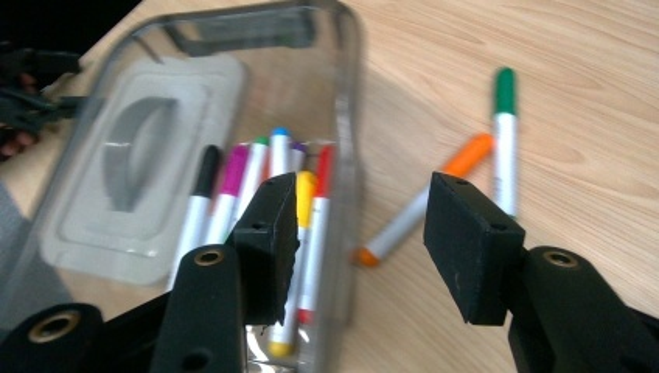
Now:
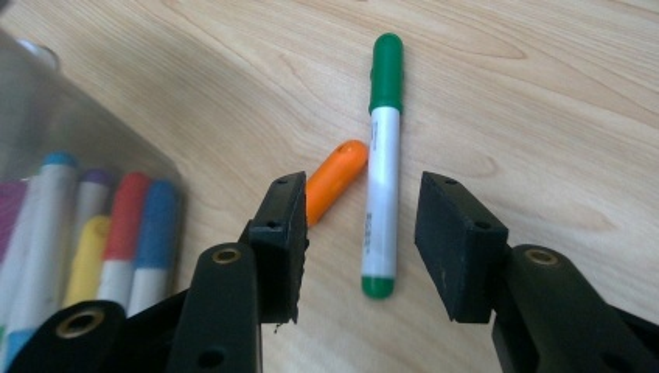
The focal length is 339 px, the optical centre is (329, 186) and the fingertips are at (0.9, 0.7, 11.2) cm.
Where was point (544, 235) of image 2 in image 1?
[619, 201]
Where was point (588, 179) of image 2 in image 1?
[646, 167]
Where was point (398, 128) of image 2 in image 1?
[515, 127]
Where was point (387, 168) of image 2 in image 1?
[509, 151]
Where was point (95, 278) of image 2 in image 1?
[307, 207]
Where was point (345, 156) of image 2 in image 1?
[480, 142]
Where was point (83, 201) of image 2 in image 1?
[293, 160]
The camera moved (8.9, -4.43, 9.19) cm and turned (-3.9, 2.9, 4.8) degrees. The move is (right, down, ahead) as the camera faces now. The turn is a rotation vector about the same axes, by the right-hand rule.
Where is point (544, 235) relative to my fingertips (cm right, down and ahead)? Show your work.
Match in image 1: (619, 201)
Lens distortion: small
Corrected for the turn = (619, 201) rotated by (3.9, -2.9, -4.8) degrees = (590, 155)
Parallax in y = 155 − 235 = -80 px
Pixels from centre = 155 − 186 = -31 px
Depth = (focal length × move down − pixels from centre × move ahead) ÷ parallax = (339 × (-4.43) − (-31) × 9.19) ÷ (-80) = (-1501.77 − (-284.89)) ÷ (-80) = -1216.88 ÷ (-80) = 15.2 cm
Right of the camera ≈ 9.8 cm
Down from the camera ≈ 2.2 cm
Offset = (right, down, depth) − fingertips = (9.8, 2.2, 15.2) − (0.9, 0.7, 11.2) = (8.9, 1.5, 4.0) cm
Between the fingers? no
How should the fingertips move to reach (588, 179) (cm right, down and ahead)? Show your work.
Match in image 1: (646, 167)
Lens distortion: small
Corrected for the turn = (646, 167) rotated by (3.9, -2.9, -4.8) degrees = (614, 120)
Parallax in y = 120 − 179 = -59 px
Pixels from centre = 120 − 186 = -66 px
Depth = (focal length × move down − pixels from centre × move ahead) ÷ parallax = (339 × (-4.43) − (-66) × 9.19) ÷ (-59) = (-1501.77 − (-606.54)) ÷ (-59) = -895.23 ÷ (-59) = 15.2 cm
Right of the camera ≈ 11.8 cm
Down from the camera ≈ -0.3 cm
Offset = (right, down, depth) − fingertips = (11.8, -0.3, 15.2) − (0.9, 0.7, 11.2) = (10.9, -1.0, 4.0) cm
Between the fingers? no
